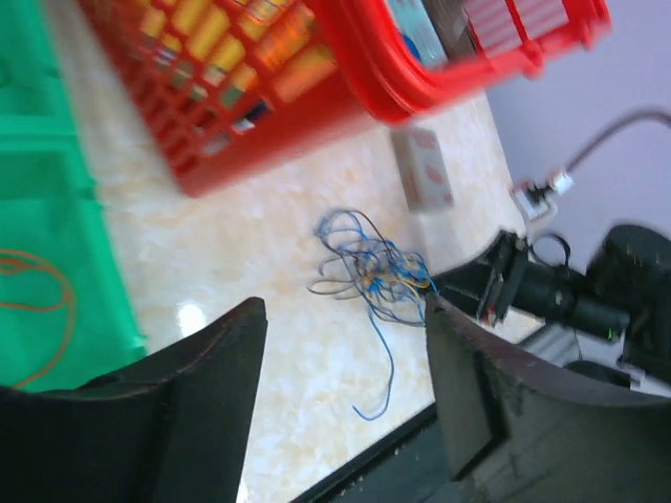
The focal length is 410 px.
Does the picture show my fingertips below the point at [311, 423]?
No
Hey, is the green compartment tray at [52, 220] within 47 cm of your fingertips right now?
Yes
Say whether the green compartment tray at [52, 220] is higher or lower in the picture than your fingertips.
Higher
